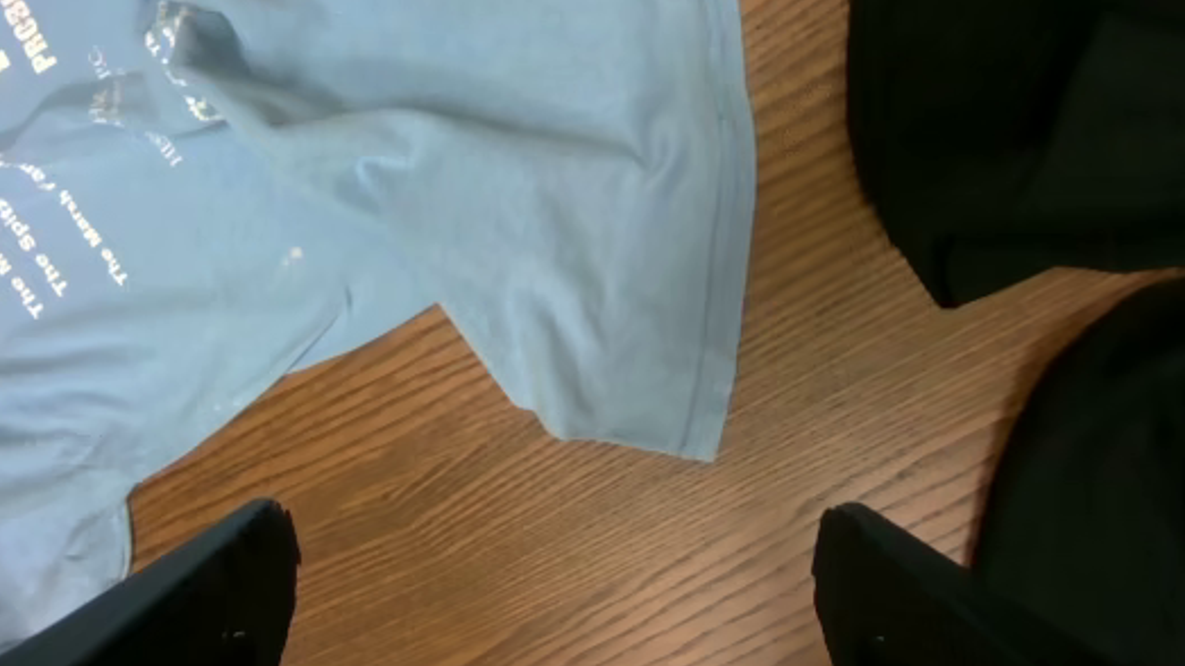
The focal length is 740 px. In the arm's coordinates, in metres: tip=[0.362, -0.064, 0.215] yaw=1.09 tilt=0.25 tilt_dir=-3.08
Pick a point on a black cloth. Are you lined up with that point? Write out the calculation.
Black cloth: pixel (1066, 48)
Where the gripper would land: (625, 244)
Offset right in the image ≈ 0.156 m
Offset up in the image ≈ 0.078 m
Image right, in the arm's axes = (cos(yaw), sin(yaw)) = (cos(1.09), sin(1.09)) = (0.462, 0.887)
Image up, in the arm's axes = (-sin(yaw), cos(yaw)) = (-0.887, 0.462)
Move = offset right × image right + offset up × image up = 0.156 × (0.462, 0.887) + 0.078 × (-0.887, 0.462) = (0.003, 0.174) m
Target = tip + move = (0.362, -0.064) + (0.003, 0.174) = (0.365, 0.110) m
Length of the move = √(0.003² + 0.174²) = 0.174 m
Lined up (within 0.02 m)? 0.174 ≥ 0.02, so no
